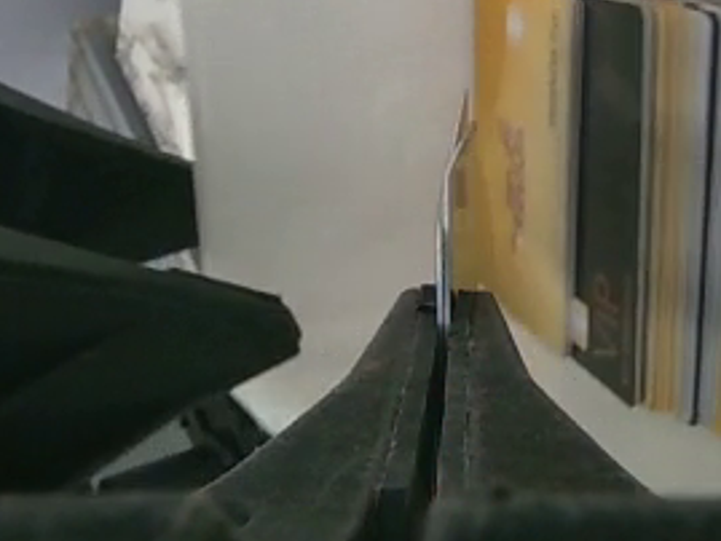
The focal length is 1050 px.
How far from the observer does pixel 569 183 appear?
0.231 meters

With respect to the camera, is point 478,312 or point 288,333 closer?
point 478,312

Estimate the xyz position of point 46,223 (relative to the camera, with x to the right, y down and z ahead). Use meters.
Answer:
(-0.079, -0.013, 0.279)

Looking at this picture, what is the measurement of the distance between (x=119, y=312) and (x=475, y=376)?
12.1cm

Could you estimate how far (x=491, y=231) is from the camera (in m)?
0.274

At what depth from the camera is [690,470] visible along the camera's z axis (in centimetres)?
22.2

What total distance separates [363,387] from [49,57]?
0.583m

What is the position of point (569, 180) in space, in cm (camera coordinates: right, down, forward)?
(4.7, -2.0, 23.1)

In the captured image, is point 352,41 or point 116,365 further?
point 352,41

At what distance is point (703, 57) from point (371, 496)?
13.7cm

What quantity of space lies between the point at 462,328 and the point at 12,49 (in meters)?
0.563

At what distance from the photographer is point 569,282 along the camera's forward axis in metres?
0.240

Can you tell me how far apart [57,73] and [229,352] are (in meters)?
0.476

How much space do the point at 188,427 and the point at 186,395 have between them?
305mm

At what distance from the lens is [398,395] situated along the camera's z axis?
0.103 metres

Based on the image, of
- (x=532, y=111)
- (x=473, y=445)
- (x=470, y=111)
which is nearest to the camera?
(x=473, y=445)

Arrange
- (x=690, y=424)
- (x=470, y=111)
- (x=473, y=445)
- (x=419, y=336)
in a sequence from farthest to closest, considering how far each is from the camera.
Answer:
1. (x=470, y=111)
2. (x=690, y=424)
3. (x=419, y=336)
4. (x=473, y=445)

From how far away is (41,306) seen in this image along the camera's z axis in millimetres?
206

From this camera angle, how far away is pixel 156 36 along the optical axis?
51.1 centimetres

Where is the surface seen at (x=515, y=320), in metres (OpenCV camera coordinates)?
(0.040, 0.013, 0.270)

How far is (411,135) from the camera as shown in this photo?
0.271 m

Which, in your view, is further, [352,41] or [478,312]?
[352,41]

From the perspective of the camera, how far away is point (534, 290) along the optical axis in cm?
25.7
